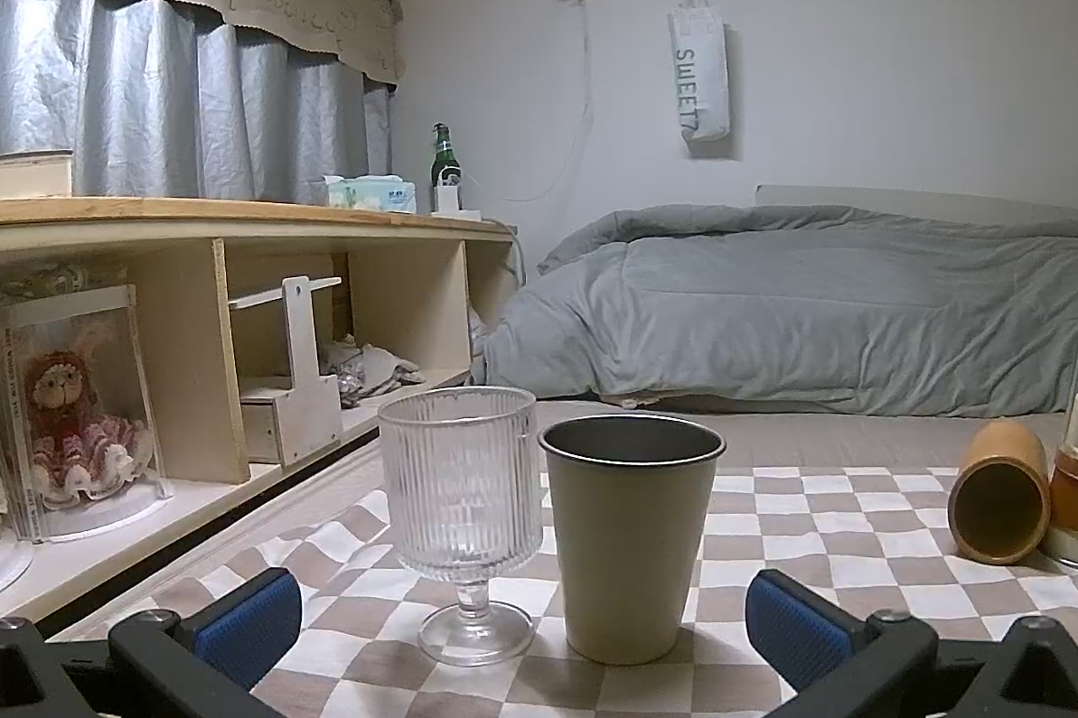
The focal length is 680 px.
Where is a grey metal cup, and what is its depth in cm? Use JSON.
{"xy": [627, 477], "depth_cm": 27.0}
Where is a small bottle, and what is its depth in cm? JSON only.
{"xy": [446, 172], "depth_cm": 150.5}
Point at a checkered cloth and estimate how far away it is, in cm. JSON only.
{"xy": [346, 676], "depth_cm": 29.9}
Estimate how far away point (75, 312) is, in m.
0.495
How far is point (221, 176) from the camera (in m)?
1.008
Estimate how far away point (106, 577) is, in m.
0.461
